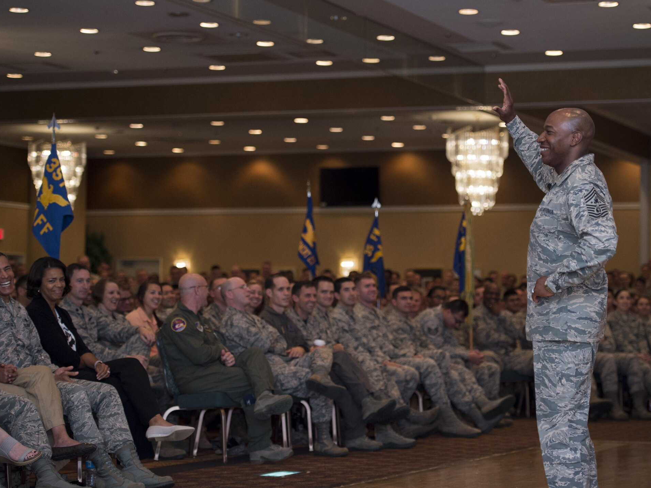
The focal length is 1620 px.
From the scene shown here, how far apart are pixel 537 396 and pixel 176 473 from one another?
3.81 meters

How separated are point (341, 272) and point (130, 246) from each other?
443 centimetres

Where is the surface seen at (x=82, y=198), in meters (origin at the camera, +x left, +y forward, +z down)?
(4.52, 30.11, -0.84)

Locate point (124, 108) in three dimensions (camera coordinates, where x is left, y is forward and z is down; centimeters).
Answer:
(242, 1955, -163)

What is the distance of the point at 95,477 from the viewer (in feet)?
26.5

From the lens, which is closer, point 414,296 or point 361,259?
point 414,296

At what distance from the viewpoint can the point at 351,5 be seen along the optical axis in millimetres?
13661

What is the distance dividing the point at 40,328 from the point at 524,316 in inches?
300

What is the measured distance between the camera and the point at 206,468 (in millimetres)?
9768

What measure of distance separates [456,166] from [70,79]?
564 cm

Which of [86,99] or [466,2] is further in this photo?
[86,99]

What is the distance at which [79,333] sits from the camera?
33.6 ft

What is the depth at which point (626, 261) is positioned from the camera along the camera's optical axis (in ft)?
90.6

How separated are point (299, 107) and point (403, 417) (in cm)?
762

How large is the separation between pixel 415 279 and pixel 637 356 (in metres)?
7.55

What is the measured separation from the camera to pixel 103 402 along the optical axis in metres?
8.46

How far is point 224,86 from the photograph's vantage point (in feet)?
62.8

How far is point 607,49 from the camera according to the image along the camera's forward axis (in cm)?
1644

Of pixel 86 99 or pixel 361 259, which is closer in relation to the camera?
pixel 86 99

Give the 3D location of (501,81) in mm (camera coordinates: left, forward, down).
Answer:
(-716, 6593, -662)

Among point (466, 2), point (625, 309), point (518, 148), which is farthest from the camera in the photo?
point (625, 309)

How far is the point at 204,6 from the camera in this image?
38.3ft

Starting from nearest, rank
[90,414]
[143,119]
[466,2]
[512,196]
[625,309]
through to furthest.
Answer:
[90,414]
[466,2]
[625,309]
[143,119]
[512,196]
